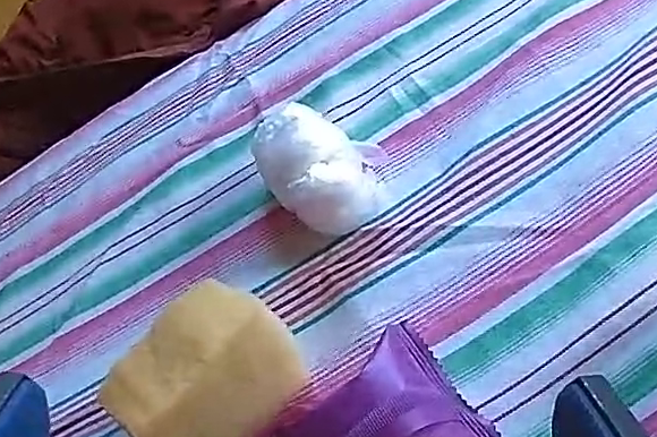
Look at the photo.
from the camera's view, the yellow sponge is, relative to the white wad, on the left.
The answer for where the yellow sponge is vertically in the image relative to the white wad is down.
